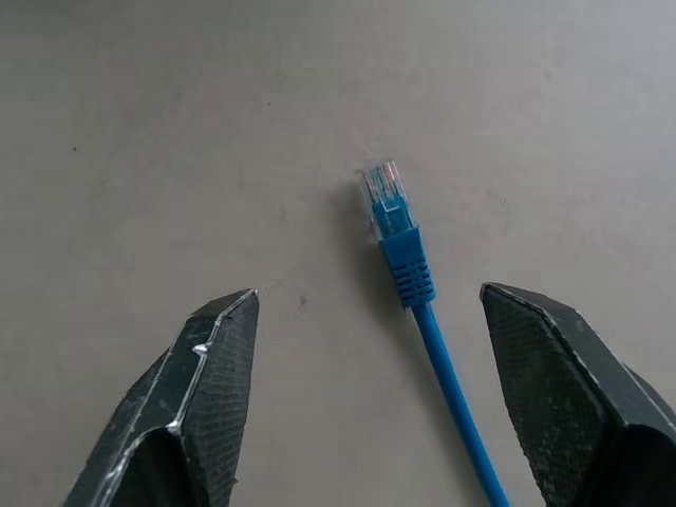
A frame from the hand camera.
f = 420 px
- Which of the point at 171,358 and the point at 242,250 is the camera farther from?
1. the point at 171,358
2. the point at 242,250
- 2
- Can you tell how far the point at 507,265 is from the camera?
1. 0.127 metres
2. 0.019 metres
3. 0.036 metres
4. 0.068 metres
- 1
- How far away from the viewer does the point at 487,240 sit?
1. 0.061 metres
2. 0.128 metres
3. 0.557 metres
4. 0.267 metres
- 2
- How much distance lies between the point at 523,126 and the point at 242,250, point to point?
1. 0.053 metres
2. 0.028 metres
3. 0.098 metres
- 3
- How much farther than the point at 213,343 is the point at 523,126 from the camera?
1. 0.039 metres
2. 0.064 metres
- 2
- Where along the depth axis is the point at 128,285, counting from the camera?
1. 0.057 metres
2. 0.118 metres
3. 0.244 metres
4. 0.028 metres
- 2
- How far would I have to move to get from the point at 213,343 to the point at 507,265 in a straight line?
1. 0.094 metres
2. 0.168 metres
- 1
